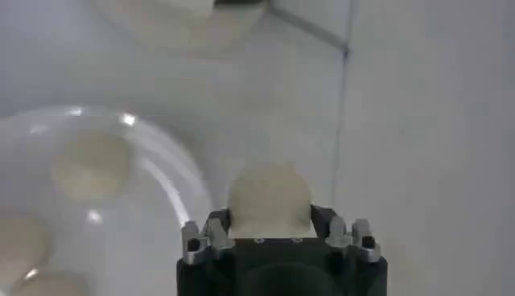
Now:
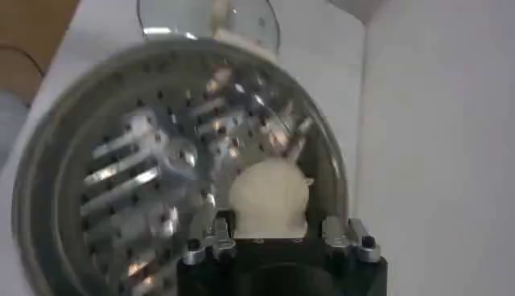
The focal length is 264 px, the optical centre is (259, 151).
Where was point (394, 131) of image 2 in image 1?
out of view
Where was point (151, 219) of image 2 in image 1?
out of view
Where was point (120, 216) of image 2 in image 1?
out of view
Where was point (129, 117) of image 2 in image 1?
out of view
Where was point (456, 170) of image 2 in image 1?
out of view
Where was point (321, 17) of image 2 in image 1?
out of view
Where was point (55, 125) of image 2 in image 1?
out of view
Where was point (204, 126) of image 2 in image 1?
out of view
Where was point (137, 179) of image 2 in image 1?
out of view
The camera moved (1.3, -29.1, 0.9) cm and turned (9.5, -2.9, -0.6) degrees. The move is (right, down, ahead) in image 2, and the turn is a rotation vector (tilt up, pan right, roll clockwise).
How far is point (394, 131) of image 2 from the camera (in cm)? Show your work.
Match in image 1: out of view, so can't triangulate
Depth by eye ≈ 52.4 cm
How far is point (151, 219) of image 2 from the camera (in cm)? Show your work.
Match in image 1: out of view, so can't triangulate
Depth by eye ≈ 27.5 cm
